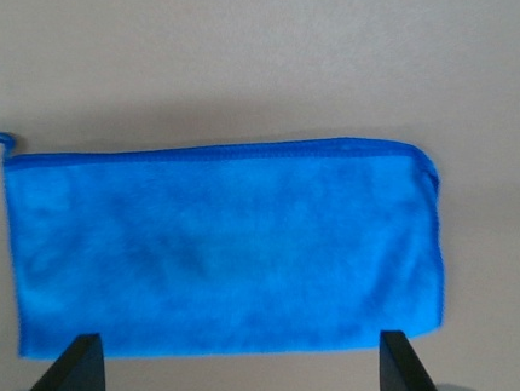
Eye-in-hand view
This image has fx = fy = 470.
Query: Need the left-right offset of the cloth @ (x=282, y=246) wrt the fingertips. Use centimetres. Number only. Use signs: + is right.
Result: 1.9
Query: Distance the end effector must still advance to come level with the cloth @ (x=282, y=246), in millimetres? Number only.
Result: 147
